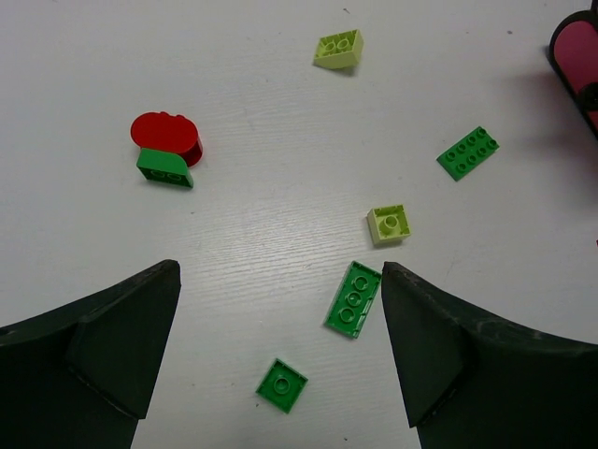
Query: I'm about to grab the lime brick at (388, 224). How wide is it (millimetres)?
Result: 38 mm
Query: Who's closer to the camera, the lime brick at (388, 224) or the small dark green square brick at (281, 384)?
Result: the small dark green square brick
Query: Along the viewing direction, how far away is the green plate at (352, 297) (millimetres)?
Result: 340 mm
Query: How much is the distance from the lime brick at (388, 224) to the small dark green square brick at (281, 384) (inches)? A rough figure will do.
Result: 7 in
